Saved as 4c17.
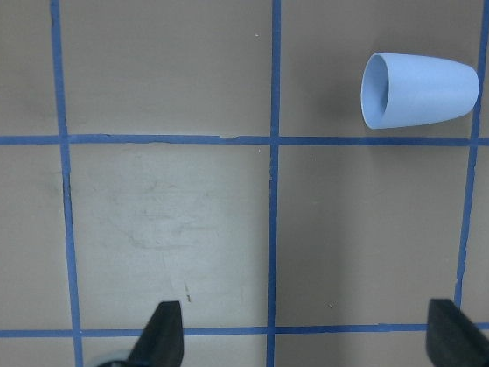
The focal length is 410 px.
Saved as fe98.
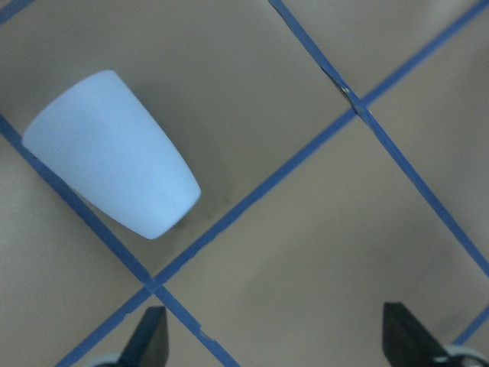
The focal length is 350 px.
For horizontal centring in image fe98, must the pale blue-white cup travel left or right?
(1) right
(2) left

1

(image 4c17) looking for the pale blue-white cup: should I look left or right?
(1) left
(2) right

2

